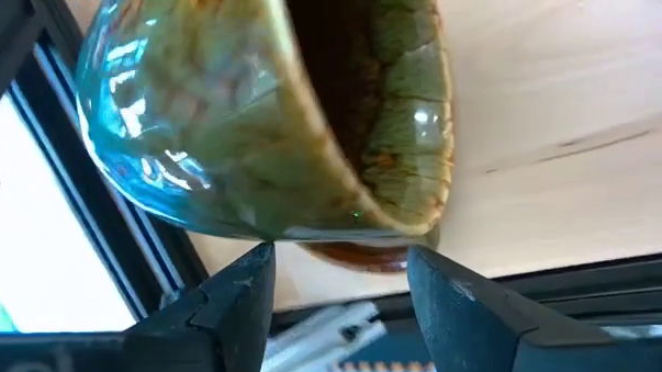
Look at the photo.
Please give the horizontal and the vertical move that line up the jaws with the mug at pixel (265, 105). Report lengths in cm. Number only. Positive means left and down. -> (+1.9, -4.9)
